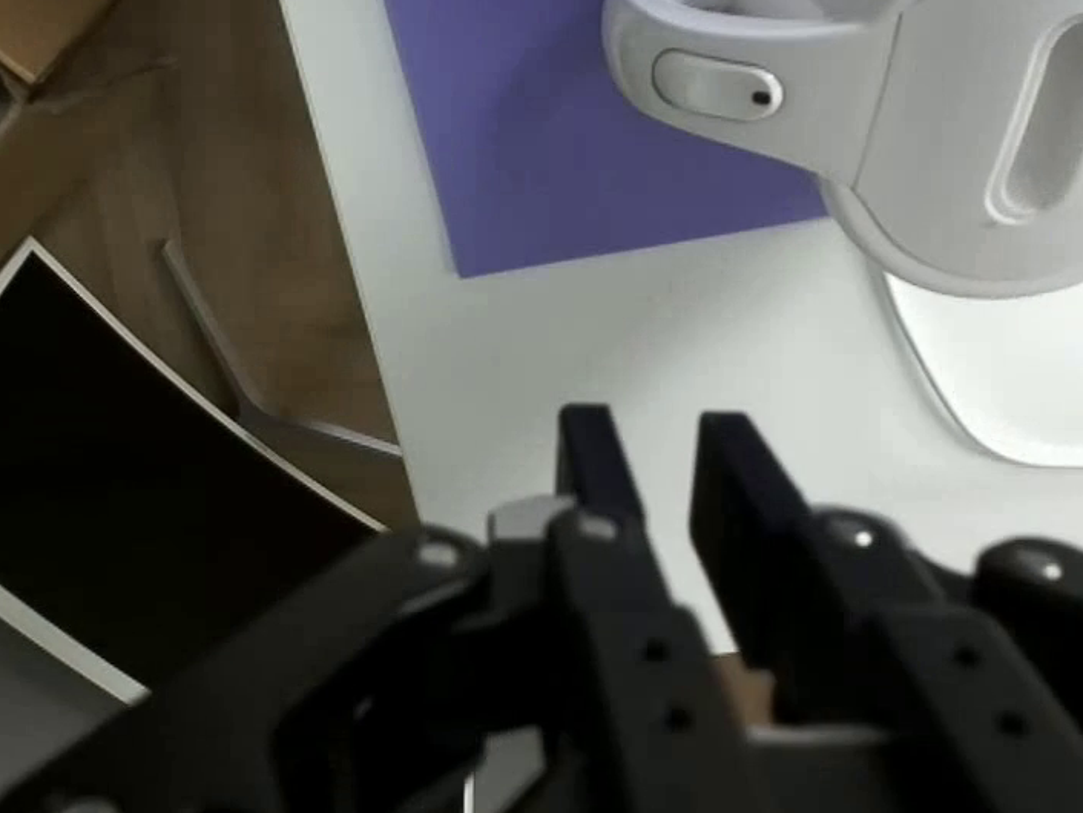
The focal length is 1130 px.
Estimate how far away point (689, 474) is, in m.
0.626
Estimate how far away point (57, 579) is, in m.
1.036
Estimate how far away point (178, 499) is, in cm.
123.9
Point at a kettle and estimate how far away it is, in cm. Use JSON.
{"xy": [944, 134], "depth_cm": 31.5}
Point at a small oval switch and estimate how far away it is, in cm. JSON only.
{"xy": [715, 86], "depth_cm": 32.0}
